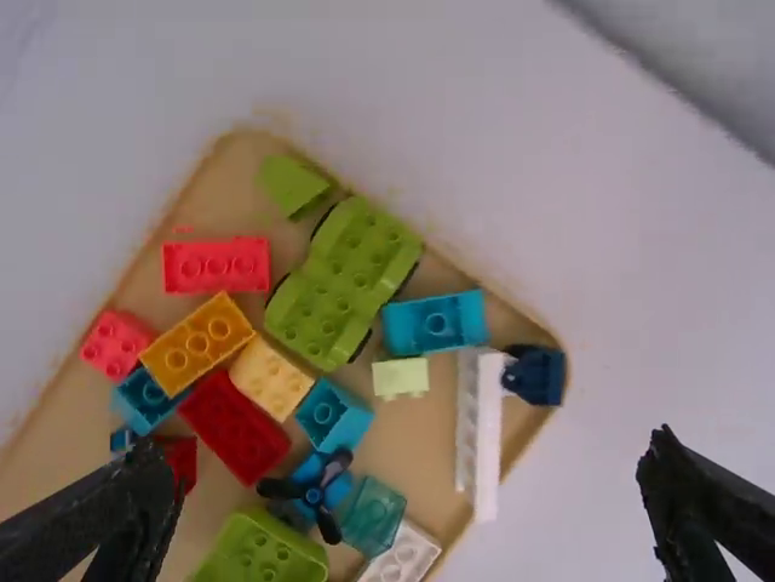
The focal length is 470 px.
- If image x increased to the left instead, would the x of the blue brick seen at x=445, y=321 minus the x of the deeper yellow rectangular brick seen at x=216, y=330 be negative or positive?
- Negative
- Using only one horizontal arrow key, which one, right or left, walks a crosshair from the blue brick seen at x=445, y=321 onto the yellow-orange brick seen at x=262, y=375?
- Left
- With pixel columns counted from the left edge, is the yellow-orange brick seen at x=262, y=375's column minus the centre column negative or positive?
- Negative
